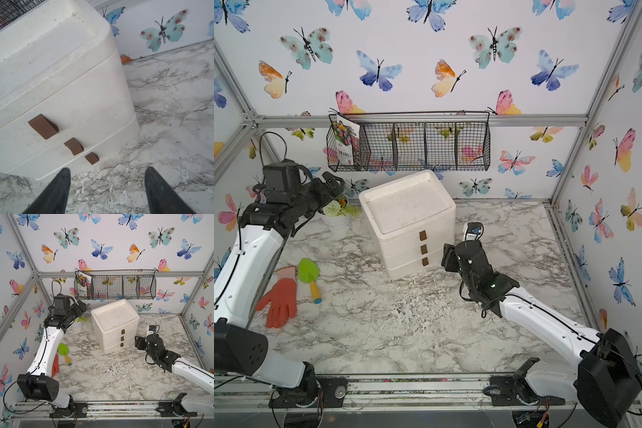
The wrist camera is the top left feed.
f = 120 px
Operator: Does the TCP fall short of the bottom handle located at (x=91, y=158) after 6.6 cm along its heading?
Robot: yes
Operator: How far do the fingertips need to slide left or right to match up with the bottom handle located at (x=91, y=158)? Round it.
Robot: It comes to 3 cm left.
